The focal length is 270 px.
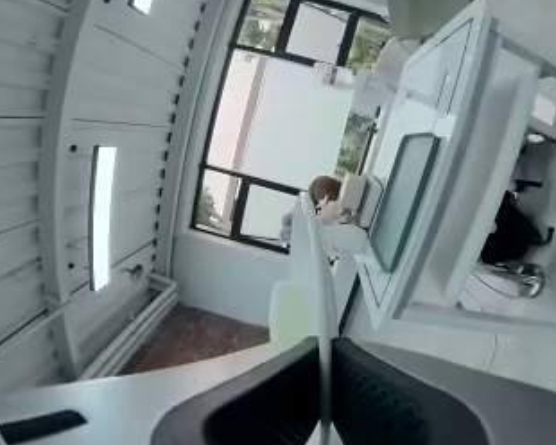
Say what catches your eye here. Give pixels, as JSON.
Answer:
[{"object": "plate", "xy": [320, 298]}]

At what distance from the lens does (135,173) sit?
9.634ft

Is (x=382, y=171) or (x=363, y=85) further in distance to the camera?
(x=363, y=85)

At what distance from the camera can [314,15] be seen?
3.029 m

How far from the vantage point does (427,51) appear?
65.8cm

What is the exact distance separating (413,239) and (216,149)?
11.640 ft

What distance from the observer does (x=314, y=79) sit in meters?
2.777

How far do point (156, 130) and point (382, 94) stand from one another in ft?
8.501

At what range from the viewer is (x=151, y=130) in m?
2.961

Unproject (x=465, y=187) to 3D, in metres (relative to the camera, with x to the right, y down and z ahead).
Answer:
(0.516, -0.097, 0.633)

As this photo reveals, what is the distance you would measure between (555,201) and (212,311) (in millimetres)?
4277

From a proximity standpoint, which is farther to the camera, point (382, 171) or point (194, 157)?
point (194, 157)

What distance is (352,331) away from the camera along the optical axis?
10.960 feet

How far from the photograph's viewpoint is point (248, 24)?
10.433 feet

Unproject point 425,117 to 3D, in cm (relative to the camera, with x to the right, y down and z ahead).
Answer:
(36.9, -27.1, 59.3)

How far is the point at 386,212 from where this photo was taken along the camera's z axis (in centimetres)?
74.1

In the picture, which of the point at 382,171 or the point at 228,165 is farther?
the point at 228,165

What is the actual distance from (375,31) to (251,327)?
14.938ft
